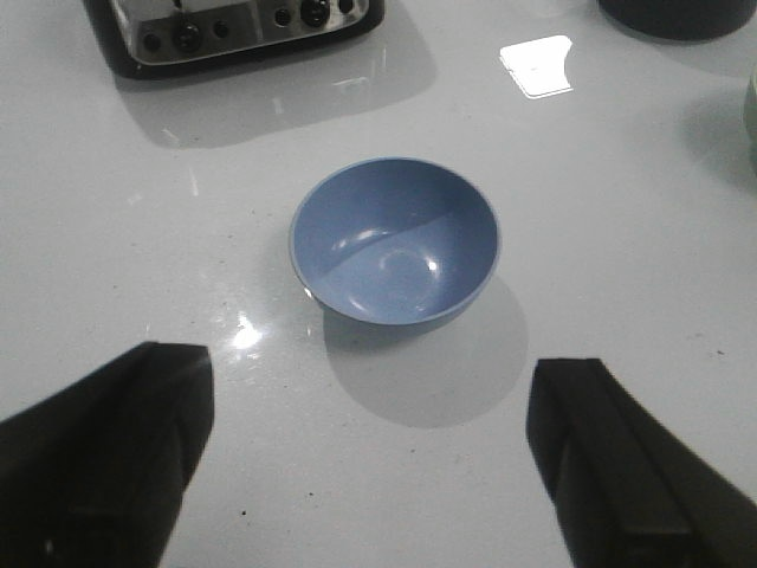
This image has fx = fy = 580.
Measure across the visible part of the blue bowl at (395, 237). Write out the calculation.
Real size ≈ 13.1 cm
Edges: (290, 241), (498, 241)
Size in pixels = 498 - 290 = 208 px
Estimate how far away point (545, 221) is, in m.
0.44
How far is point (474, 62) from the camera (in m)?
0.56
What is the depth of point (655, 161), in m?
0.47
